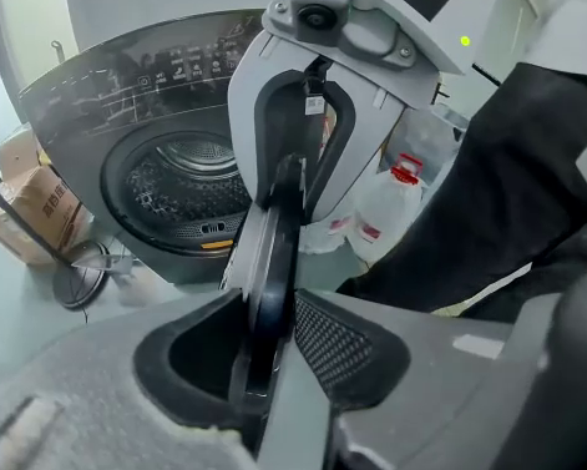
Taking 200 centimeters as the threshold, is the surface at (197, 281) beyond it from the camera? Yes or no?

no

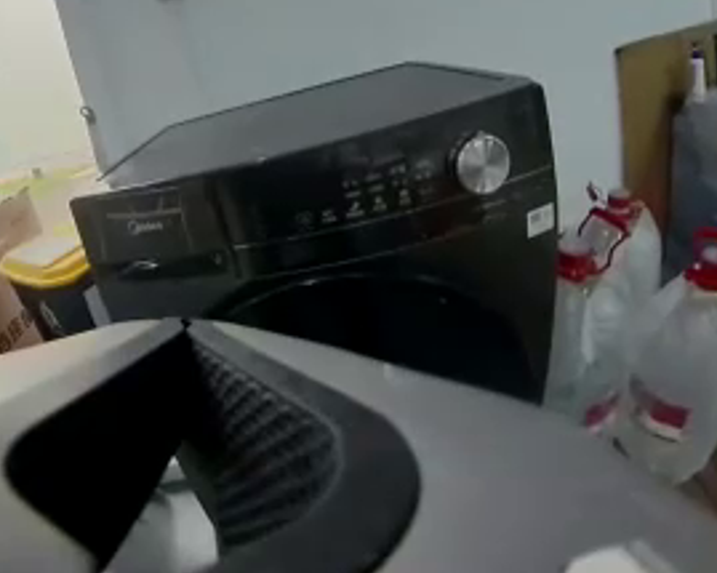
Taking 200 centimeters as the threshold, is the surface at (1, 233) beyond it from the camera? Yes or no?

no

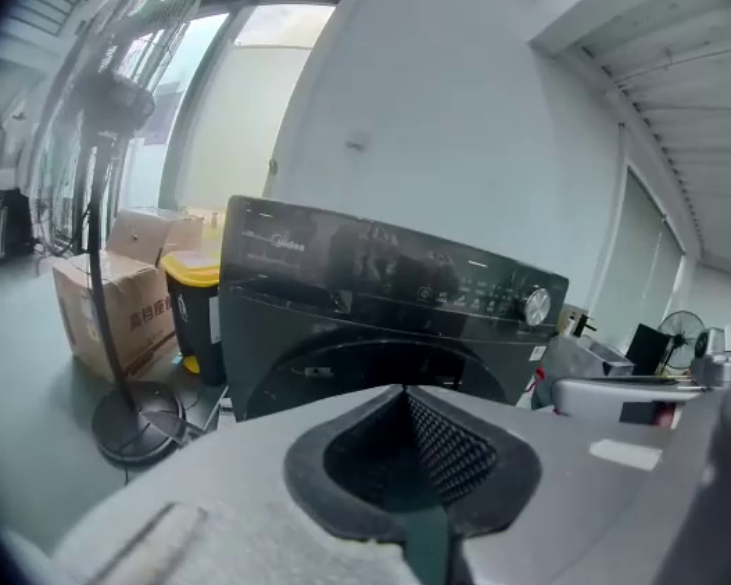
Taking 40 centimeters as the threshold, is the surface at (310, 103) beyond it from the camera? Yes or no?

yes

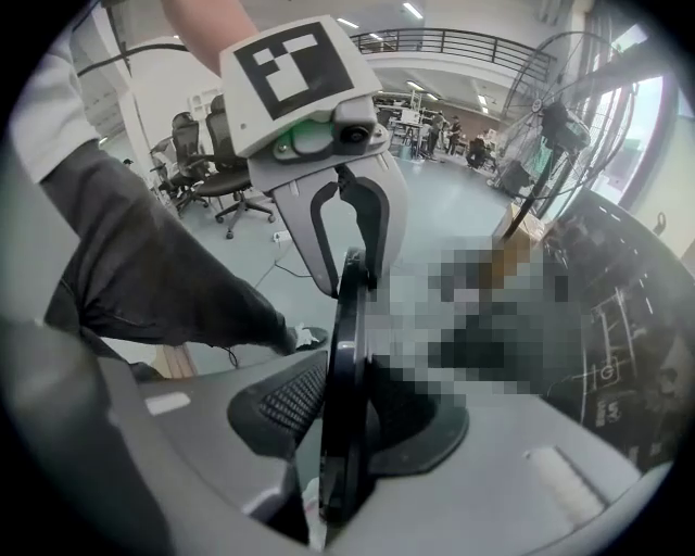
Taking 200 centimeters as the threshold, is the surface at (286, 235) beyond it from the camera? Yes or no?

no

